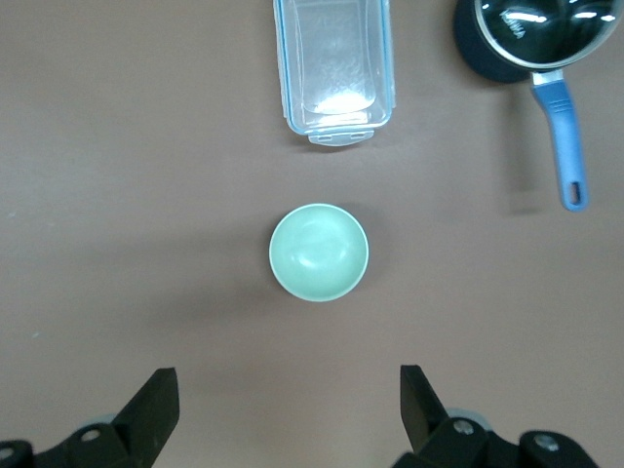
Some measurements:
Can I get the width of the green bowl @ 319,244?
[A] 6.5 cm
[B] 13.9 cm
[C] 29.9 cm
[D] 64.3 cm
[B] 13.9 cm
